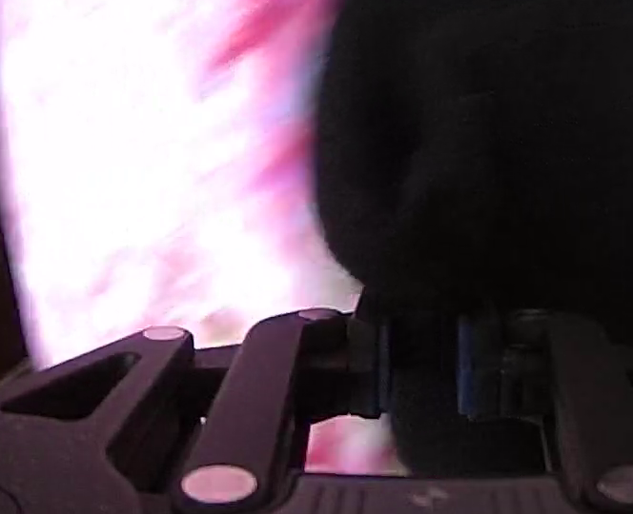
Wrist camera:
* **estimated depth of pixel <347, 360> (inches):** 4.2
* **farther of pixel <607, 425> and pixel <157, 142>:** pixel <157, 142>
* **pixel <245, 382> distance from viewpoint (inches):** 3.5
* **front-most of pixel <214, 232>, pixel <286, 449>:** pixel <286, 449>
